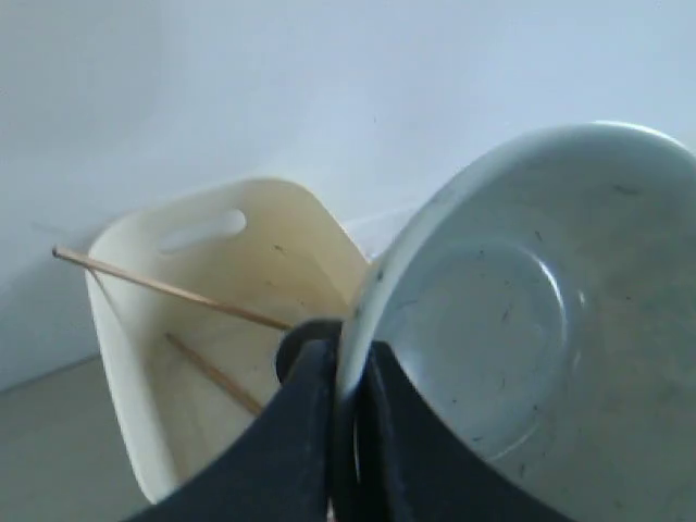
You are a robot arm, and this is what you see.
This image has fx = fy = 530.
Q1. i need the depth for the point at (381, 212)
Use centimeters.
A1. approximately 53 cm

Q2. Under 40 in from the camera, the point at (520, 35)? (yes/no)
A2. yes

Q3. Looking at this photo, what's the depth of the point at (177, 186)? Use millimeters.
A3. approximately 407 mm

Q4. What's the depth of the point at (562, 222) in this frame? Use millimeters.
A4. approximately 149 mm

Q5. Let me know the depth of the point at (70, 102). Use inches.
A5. approximately 13 in

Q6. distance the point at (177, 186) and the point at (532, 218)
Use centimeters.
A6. approximately 32 cm

